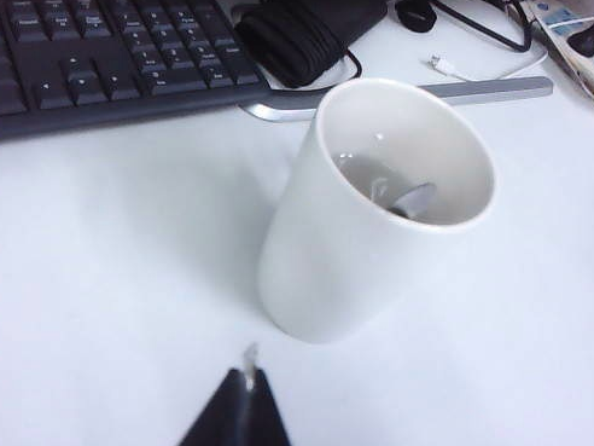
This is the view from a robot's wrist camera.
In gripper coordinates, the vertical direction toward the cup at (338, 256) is down.
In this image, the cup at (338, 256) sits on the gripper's right.
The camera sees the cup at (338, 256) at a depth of 220 millimeters.
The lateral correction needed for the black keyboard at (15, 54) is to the left.
